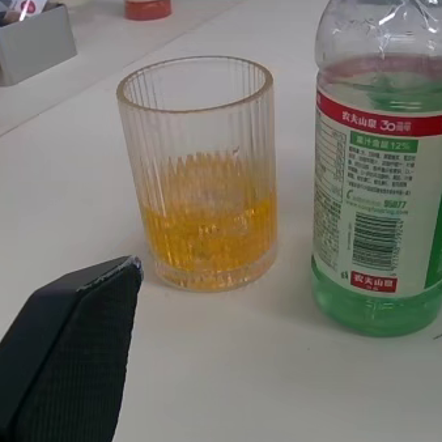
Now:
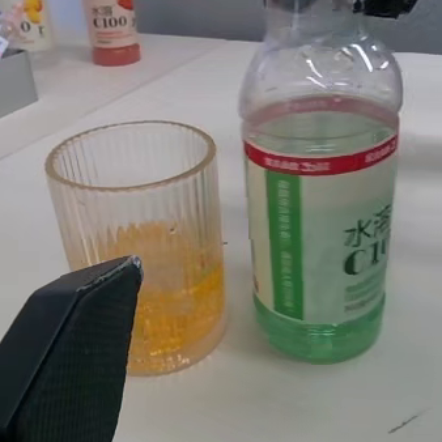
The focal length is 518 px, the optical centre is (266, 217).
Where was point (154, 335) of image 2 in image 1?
[214, 255]
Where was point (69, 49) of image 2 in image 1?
[102, 4]
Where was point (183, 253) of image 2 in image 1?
[243, 176]
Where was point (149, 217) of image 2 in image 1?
[214, 141]
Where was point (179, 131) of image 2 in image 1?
[233, 66]
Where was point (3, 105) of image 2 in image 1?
[45, 58]
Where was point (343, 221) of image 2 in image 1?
moved
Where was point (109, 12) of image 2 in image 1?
out of view
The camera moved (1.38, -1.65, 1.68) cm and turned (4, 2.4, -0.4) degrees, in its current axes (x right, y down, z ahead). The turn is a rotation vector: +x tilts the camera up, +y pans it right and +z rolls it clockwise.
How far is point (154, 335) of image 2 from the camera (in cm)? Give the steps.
Same point in image 1: (214, 255)
Lens distortion: small
Without the rotation = (214, 255) rotated by (-4, -2.4, 0.4) degrees = (191, 291)
Parallax in y = 291 - 335 = -44 px
Pixels from centre = 291 - 217 = 74 px
Depth = (focal length * move down - pixels from centre * move ahead) / parallax = (518 * (-1.65) - 74 * 1.68) / (-44) = (-854.7 - 124.32) / (-44) = -979.02 / (-44) = 22.3 cm
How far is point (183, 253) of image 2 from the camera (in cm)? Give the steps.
Same point in image 1: (243, 176)
Lens distortion: small
Without the rotation = (243, 176) rotated by (-4, -2.4, 0.4) degrees = (221, 212)
Parallax in y = 212 - 253 = -41 px
Pixels from centre = 212 - 217 = -5 px
Depth = (focal length * move down - pixels from centre * move ahead) / parallax = (518 * (-1.65) - (-5) * 1.68) / (-41) = (-854.7 - (-8.4)) / (-41) = -846.3 / (-41) = 20.6 cm
